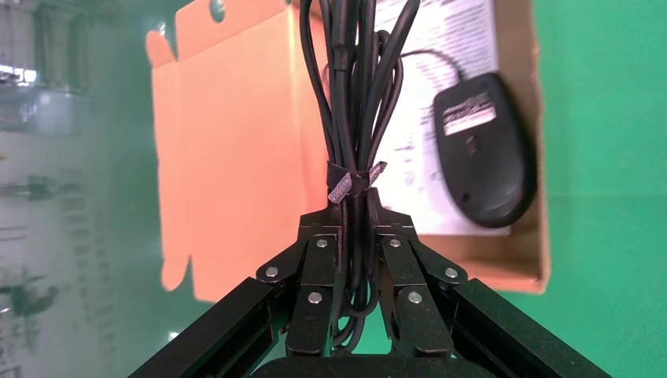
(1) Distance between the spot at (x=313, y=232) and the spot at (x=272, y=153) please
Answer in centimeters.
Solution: around 19.9 centimeters
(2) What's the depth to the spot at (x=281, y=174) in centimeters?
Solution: around 31.3 centimeters
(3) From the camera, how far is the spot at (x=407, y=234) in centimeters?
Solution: around 13.1 centimeters
